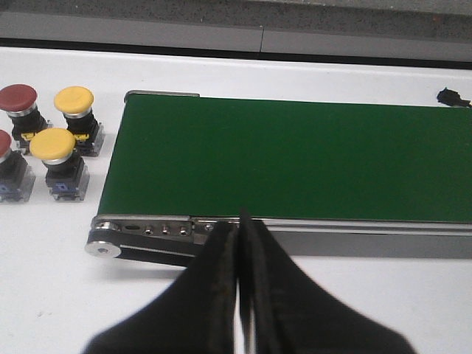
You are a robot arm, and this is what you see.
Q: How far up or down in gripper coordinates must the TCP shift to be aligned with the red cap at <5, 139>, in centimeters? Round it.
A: Shift 3 cm down.
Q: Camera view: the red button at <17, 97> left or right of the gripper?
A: Left, no doubt.
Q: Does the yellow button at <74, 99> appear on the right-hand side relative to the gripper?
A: no
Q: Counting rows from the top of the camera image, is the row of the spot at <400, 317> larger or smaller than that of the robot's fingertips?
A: The row number is larger for the spot at <400, 317>.
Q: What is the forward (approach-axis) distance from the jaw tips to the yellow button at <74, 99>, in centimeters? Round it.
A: The yellow button at <74, 99>: 28 cm.
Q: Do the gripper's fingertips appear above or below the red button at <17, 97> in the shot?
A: The gripper's fingertips appear below the red button at <17, 97> in the shot.
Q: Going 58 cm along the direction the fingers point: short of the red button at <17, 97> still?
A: no
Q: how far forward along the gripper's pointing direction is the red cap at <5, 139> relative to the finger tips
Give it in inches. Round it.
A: 9 in ahead.
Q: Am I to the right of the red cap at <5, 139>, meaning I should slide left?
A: yes
